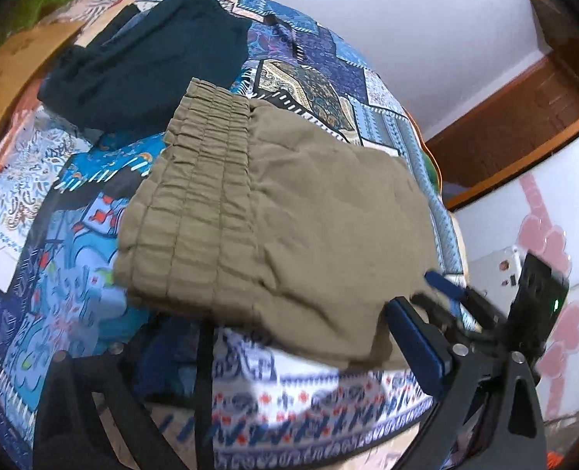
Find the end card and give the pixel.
no end card visible

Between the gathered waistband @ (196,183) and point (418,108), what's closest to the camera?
the gathered waistband @ (196,183)

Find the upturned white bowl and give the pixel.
no upturned white bowl visible

